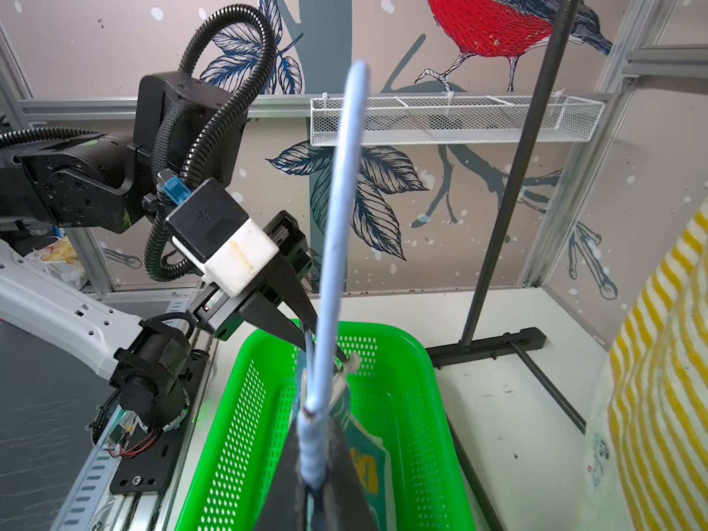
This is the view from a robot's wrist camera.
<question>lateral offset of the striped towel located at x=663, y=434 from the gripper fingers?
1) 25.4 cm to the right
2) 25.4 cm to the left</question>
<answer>1</answer>
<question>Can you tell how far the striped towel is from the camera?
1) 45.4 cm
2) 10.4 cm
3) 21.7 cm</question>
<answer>3</answer>
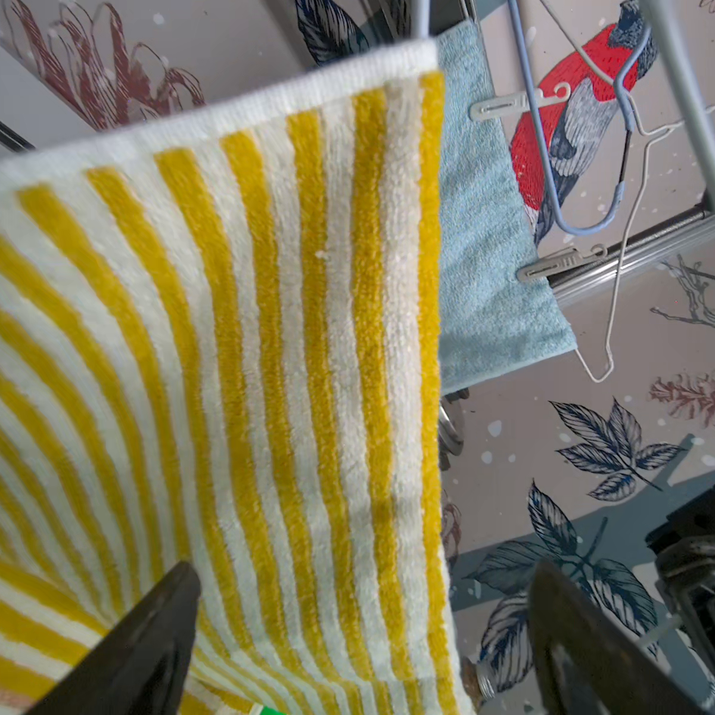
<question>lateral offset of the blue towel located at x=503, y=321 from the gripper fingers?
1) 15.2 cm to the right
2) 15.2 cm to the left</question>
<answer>1</answer>
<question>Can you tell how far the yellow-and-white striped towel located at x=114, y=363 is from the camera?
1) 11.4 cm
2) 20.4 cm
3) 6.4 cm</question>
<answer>1</answer>
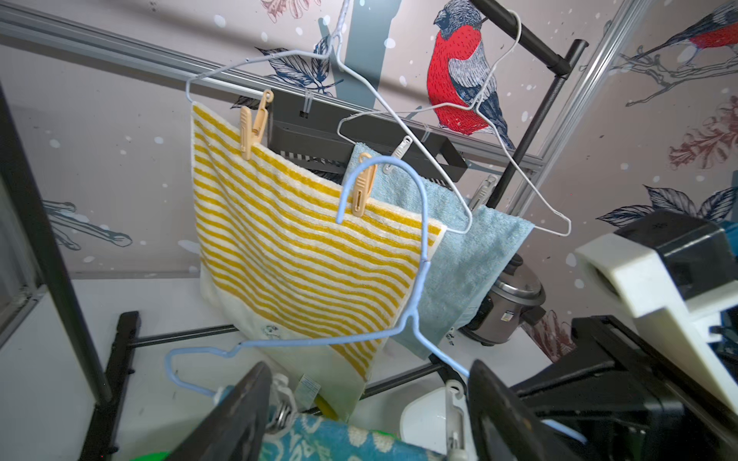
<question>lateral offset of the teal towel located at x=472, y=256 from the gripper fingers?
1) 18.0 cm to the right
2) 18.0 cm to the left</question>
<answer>1</answer>
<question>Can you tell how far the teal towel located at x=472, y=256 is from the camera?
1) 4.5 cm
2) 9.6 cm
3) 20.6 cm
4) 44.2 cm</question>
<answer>4</answer>
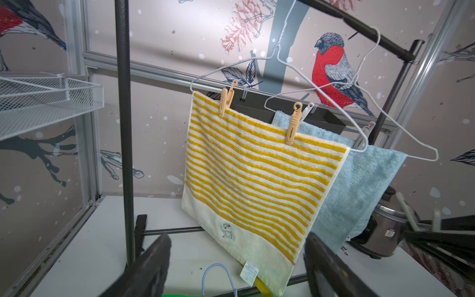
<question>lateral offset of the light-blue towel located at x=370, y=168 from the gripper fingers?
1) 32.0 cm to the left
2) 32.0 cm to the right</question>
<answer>2</answer>
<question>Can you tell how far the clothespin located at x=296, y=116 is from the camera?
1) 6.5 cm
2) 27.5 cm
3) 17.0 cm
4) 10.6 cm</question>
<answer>2</answer>
